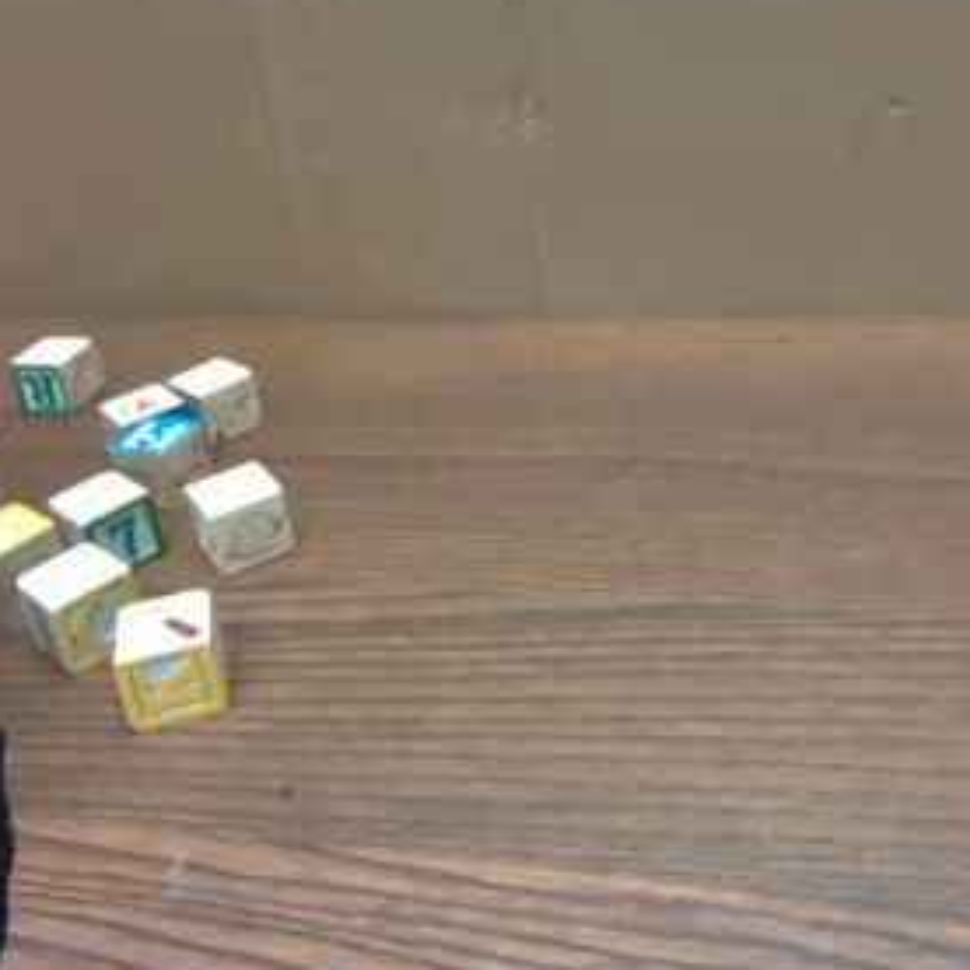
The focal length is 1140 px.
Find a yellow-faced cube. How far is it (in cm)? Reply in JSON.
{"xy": [169, 667], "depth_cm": 36.4}
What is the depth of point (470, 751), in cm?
35.1
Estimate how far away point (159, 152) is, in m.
0.669
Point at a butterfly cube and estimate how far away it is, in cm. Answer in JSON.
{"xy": [239, 509], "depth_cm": 44.0}
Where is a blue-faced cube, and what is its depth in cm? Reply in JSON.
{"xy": [106, 513], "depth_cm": 44.0}
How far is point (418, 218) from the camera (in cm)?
65.1
